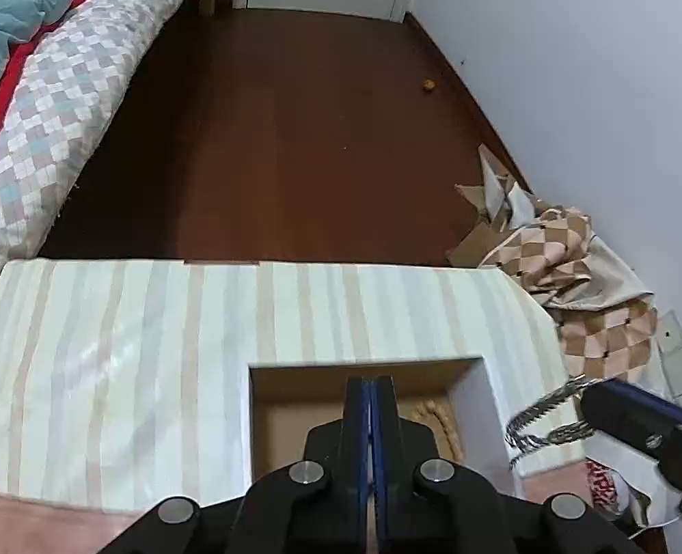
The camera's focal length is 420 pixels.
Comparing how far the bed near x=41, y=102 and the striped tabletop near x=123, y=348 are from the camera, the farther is the bed.
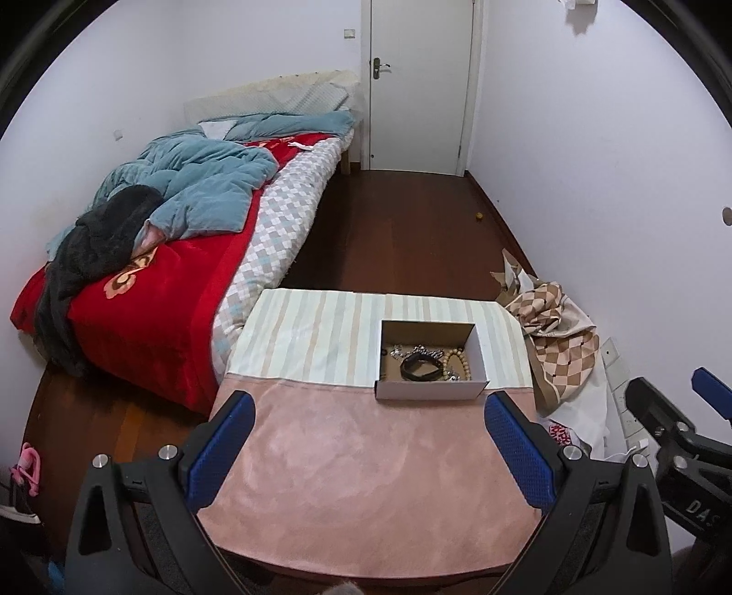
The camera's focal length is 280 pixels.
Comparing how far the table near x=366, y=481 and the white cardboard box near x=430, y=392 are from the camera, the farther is the white cardboard box.
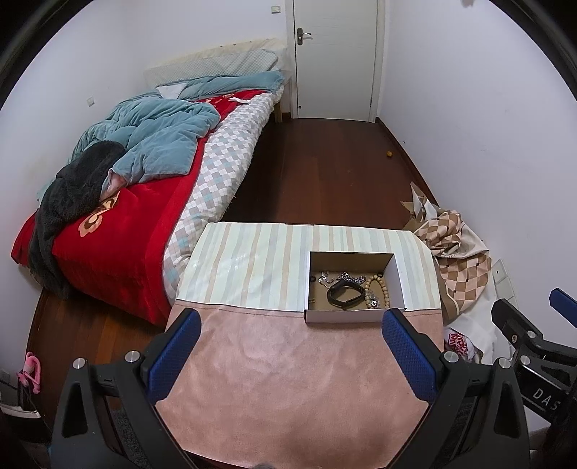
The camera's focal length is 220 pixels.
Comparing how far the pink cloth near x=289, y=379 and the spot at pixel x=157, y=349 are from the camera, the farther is the pink cloth near x=289, y=379.
